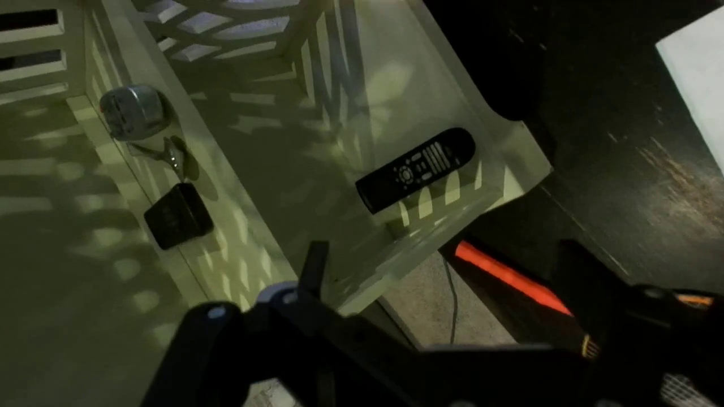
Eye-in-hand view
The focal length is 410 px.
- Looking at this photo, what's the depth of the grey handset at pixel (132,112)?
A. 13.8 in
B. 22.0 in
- A.
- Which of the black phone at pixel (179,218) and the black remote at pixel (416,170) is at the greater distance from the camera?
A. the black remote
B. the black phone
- A.
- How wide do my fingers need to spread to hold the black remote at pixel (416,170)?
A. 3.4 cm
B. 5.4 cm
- B.
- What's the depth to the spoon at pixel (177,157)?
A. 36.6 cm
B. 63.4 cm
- A.
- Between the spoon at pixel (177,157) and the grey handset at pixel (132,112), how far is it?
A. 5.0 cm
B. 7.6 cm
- A.
